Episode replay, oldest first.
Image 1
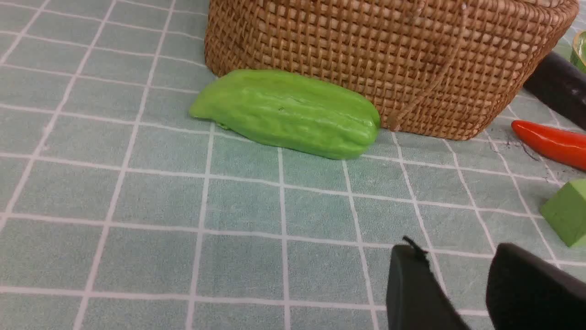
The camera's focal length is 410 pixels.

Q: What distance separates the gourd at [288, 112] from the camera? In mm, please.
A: Roughly 266mm
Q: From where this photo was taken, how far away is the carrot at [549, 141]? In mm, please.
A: Roughly 359mm
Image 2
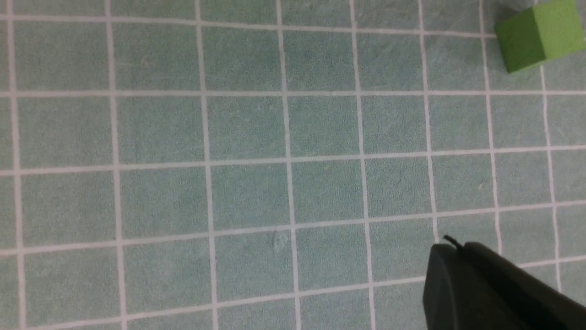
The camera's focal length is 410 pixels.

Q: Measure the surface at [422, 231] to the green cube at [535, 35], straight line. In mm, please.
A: Roughly 141mm
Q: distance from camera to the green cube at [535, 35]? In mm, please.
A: Roughly 258mm
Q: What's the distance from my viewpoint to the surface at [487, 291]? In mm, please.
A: Roughly 91mm
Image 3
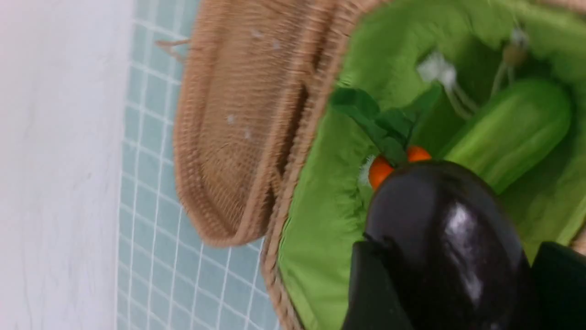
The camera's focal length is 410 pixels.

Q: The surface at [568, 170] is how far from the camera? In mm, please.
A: Roughly 190mm
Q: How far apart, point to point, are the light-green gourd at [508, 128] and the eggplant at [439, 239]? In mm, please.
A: Roughly 131mm
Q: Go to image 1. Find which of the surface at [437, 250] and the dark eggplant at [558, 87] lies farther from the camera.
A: The dark eggplant at [558, 87]
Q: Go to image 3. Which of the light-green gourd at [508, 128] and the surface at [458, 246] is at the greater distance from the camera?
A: The light-green gourd at [508, 128]
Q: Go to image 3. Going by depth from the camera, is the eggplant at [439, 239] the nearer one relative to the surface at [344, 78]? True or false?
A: True
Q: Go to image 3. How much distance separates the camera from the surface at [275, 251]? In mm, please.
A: Roughly 280mm
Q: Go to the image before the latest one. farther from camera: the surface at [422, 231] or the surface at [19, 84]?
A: The surface at [422, 231]
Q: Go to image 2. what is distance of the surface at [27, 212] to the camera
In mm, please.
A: Roughly 208mm
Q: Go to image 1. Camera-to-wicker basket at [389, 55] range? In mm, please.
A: Roughly 288mm
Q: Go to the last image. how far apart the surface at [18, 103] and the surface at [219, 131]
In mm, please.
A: Roughly 200mm
